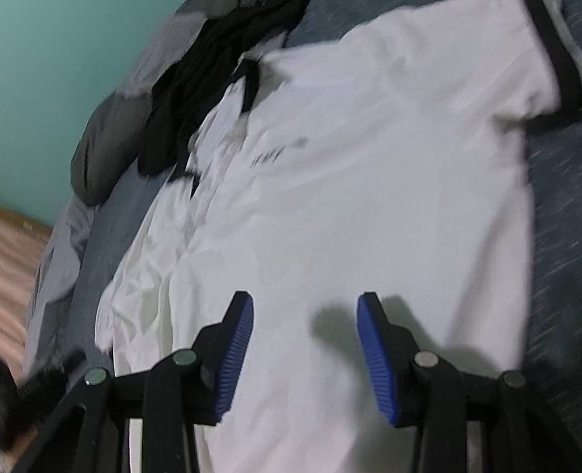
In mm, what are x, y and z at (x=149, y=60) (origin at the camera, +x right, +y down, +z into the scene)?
(-356, -429, 616)

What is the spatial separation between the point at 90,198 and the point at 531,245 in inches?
50.11

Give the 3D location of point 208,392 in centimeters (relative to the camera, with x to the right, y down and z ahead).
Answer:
(-2.2, 4.2, 7.3)

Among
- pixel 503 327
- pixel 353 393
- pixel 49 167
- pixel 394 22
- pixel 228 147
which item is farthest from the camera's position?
pixel 49 167

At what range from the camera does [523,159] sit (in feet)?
0.35

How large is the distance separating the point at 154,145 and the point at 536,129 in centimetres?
54.3

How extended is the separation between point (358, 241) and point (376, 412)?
0.08 meters

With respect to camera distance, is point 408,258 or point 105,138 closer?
point 408,258

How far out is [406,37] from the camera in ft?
0.52

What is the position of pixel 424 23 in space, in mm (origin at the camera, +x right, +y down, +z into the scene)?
(85, -138, 151)

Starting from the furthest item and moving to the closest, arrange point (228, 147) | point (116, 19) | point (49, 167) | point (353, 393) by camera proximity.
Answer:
point (49, 167) → point (116, 19) → point (228, 147) → point (353, 393)

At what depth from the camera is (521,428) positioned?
45 millimetres

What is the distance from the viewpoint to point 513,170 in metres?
0.11

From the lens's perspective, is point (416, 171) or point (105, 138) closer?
point (416, 171)

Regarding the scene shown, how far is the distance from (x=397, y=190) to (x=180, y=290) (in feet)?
0.60

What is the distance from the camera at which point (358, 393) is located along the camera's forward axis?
12.1 centimetres

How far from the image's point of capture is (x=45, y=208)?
1.46m

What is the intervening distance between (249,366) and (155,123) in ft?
1.60

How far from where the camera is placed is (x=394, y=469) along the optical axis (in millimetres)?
94

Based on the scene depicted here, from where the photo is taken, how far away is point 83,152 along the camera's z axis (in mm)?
911

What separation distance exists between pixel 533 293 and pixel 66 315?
1.25 meters

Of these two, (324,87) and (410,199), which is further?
(324,87)

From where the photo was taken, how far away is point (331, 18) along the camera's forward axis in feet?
1.00
